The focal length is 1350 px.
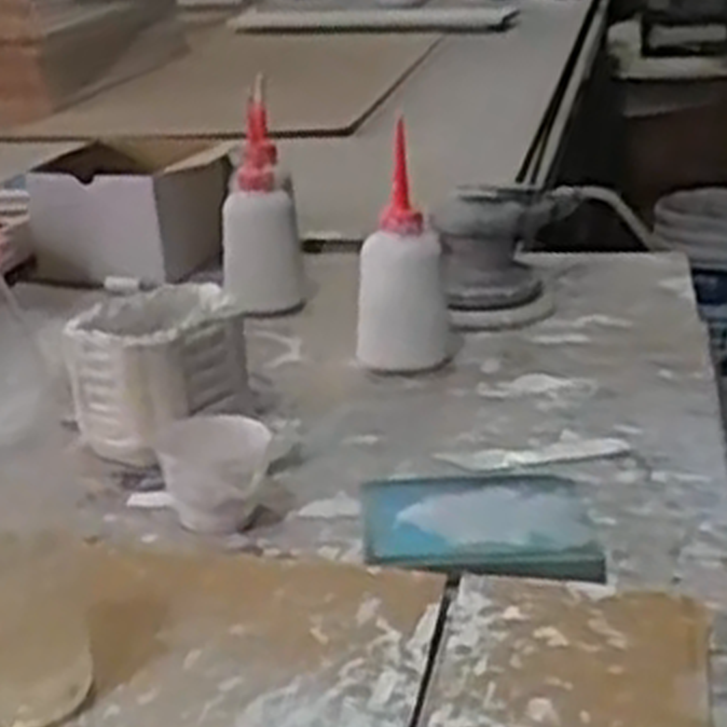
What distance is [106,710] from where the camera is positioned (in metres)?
0.58

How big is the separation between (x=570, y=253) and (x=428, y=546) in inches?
20.67

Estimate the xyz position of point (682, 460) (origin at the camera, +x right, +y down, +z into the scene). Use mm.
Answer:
(186, 57, 810)

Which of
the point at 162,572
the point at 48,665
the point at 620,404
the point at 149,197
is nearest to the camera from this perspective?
the point at 48,665

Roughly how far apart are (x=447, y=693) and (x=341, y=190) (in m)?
1.08

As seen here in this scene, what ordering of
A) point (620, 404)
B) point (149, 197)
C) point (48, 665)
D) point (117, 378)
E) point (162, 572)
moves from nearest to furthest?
point (48, 665), point (162, 572), point (117, 378), point (620, 404), point (149, 197)

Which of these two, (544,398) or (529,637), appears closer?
(529,637)

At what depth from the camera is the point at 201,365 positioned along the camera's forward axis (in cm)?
82.3

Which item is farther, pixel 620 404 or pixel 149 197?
pixel 149 197

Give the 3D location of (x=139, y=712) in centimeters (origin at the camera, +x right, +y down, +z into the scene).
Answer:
(-9.7, 15.2, 58.1)

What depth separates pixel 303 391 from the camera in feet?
3.06

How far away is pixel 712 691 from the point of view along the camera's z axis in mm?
596

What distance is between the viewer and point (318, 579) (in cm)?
66.9

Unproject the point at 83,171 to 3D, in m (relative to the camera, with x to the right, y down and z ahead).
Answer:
(-0.234, -0.161, 1.120)

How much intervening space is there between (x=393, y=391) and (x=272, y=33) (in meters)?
1.60

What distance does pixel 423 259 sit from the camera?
0.93 m

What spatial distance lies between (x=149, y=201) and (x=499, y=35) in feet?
4.90

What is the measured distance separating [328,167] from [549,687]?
112.7 cm

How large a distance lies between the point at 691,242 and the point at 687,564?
85.77 inches

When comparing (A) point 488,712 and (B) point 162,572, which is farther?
(B) point 162,572

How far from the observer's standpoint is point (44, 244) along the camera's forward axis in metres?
1.16

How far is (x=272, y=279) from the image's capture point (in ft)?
3.56

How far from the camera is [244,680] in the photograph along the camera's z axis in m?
0.60
